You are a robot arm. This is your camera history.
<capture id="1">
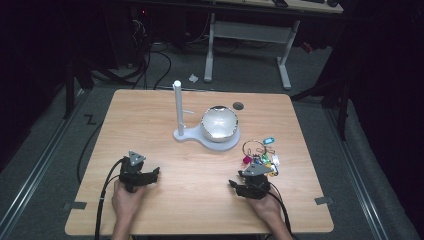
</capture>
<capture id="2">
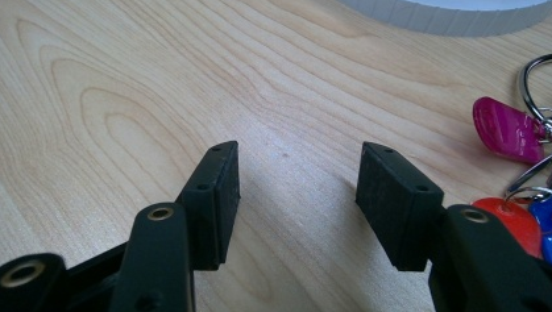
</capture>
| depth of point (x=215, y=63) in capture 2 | 14.4 centimeters. |
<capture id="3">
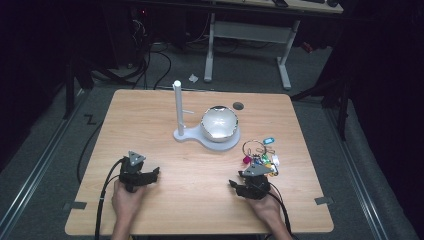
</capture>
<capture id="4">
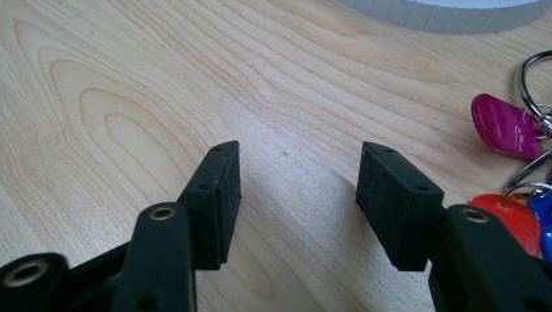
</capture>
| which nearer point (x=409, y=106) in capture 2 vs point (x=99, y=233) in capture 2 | Point (x=99, y=233) in capture 2. |
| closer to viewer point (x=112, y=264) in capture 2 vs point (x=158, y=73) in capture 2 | Point (x=112, y=264) in capture 2. |
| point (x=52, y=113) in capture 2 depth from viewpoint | 12.9 centimeters. |
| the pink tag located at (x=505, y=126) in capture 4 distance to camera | 10.4 centimeters. |
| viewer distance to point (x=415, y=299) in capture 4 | 9.2 centimeters. |
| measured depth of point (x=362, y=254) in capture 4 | 9.9 centimeters. |
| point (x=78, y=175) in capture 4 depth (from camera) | 11.4 centimeters. |
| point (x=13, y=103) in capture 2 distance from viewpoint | 13.3 centimeters. |
